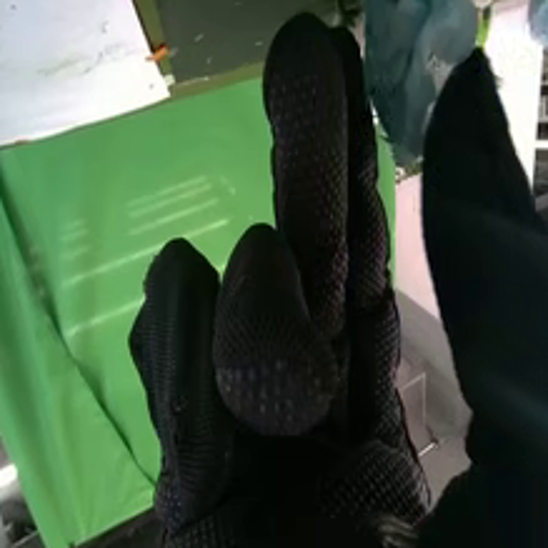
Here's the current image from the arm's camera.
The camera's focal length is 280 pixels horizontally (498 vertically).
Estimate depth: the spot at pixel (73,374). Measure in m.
It's about 1.251 m away.
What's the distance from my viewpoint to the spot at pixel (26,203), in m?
That's 1.093 m.
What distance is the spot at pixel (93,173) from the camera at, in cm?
I'd say 113.4 cm.
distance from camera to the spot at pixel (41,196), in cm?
The camera is 110.3 cm from the spot at pixel (41,196).
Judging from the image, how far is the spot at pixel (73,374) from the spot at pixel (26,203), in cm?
Just about 43.7 cm.
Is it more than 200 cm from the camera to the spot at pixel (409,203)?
yes
